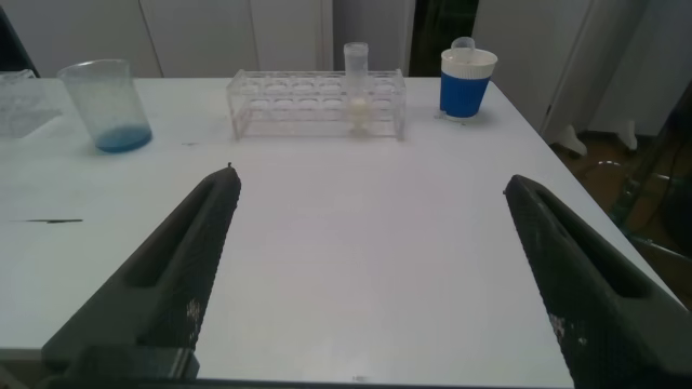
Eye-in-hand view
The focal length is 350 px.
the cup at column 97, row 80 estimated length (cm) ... 12
